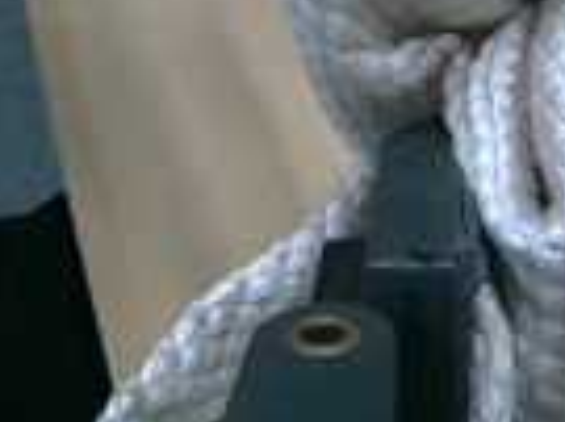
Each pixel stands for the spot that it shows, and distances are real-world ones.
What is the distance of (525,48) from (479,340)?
32 mm

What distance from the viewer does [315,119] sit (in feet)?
0.865

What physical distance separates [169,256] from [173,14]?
9.9 centimetres

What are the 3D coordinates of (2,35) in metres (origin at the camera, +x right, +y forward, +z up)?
(-0.369, 1.286, 0.239)

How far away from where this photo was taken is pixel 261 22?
0.295 metres

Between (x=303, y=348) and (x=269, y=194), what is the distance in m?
0.181

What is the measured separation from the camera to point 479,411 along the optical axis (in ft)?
0.264

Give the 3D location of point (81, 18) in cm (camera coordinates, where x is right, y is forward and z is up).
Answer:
(-6.5, 31.4, 6.5)

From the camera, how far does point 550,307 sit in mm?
79

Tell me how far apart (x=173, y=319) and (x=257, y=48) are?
0.097m

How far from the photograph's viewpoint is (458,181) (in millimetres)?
86

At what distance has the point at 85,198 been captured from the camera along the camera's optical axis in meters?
0.263

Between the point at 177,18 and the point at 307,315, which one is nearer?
the point at 307,315

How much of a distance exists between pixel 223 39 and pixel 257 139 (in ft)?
0.156

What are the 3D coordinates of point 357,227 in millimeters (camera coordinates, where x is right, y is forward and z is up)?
(8, 99, -2)

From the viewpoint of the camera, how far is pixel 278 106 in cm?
27.0

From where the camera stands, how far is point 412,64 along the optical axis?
9.2 cm

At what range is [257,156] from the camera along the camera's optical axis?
25.9 centimetres
